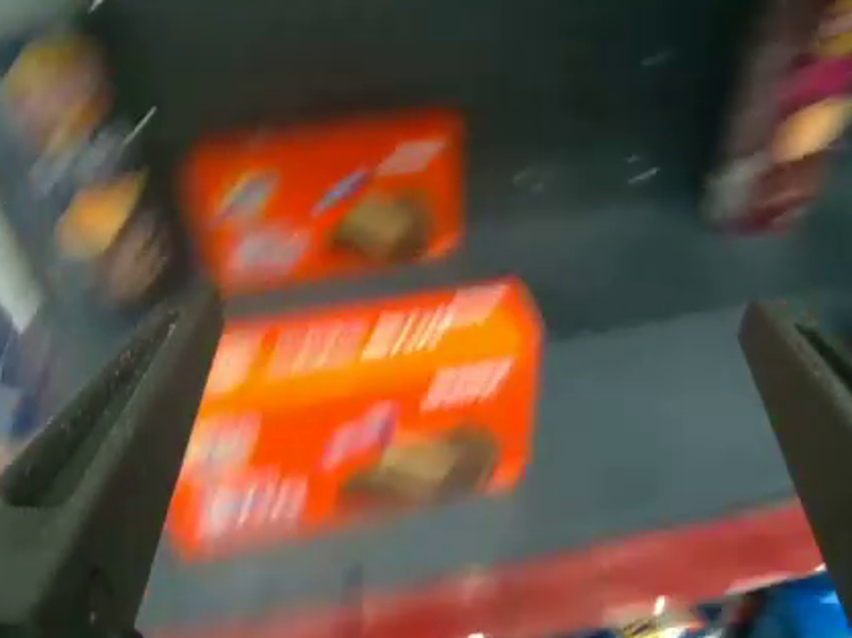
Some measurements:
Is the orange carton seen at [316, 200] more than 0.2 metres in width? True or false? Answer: False
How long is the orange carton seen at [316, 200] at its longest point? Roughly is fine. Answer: 18 centimetres
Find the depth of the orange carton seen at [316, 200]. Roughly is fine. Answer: 44 centimetres
